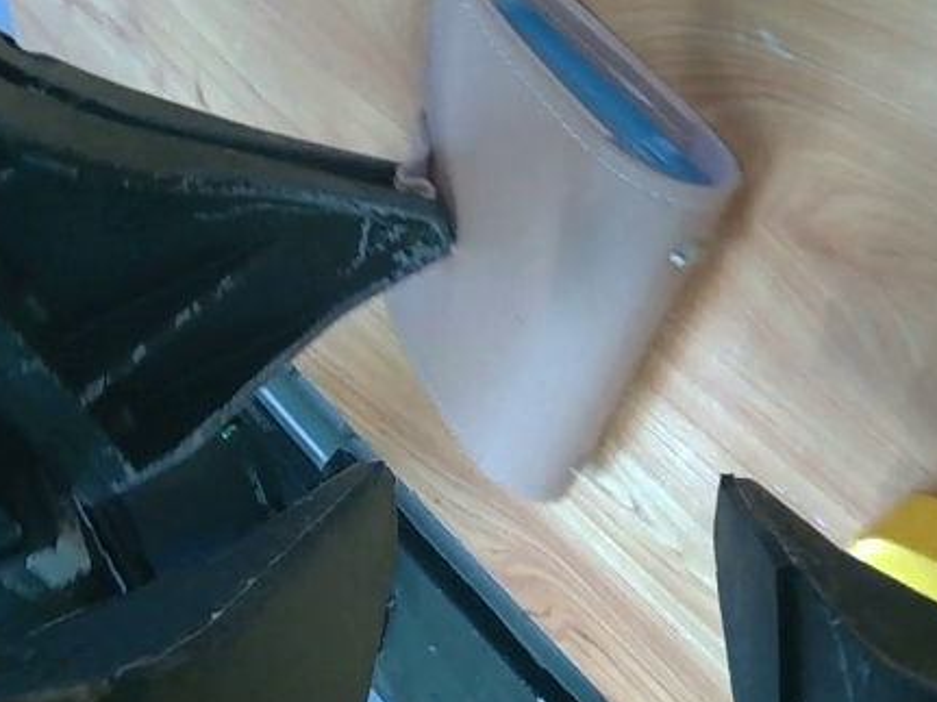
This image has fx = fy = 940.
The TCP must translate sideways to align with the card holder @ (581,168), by 0.4 cm right.
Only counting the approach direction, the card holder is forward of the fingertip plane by 6.0 cm.
